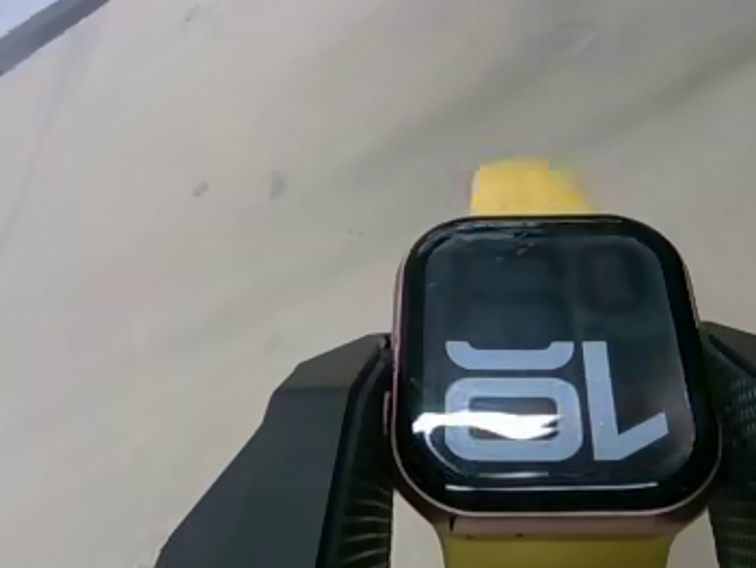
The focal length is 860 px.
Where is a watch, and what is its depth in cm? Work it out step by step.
Position in the image: (549, 409)
Opposite edges: (396, 477), (711, 477)
Apparent span = 711 - 396 = 315 px
True span ≈ 3.0 cm
Distance = focal length · true span / apparent span = 860 · 3.0 / 315 = 8.2 cm
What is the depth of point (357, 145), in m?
0.35
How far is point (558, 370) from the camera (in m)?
0.09
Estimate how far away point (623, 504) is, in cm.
7.9
